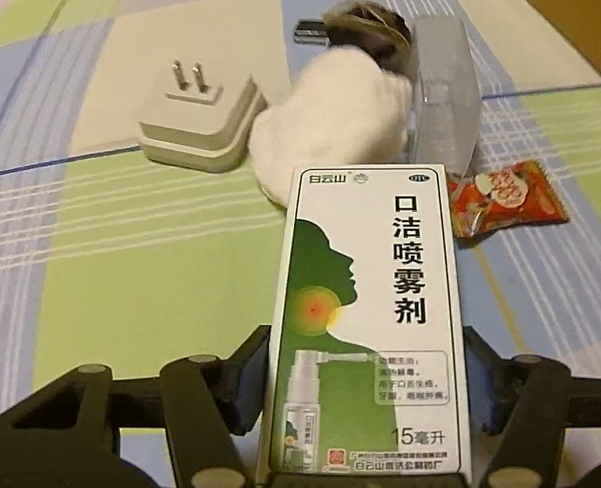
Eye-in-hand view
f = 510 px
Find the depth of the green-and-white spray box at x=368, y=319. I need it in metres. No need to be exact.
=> around 0.14 m
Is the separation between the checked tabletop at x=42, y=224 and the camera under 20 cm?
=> no
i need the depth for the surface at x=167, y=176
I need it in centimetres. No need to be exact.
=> around 27 cm
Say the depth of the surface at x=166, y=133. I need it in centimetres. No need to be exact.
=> around 27 cm
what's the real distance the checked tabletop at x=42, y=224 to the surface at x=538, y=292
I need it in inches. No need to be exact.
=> around 10 in
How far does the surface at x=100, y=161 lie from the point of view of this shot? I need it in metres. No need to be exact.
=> around 0.29 m
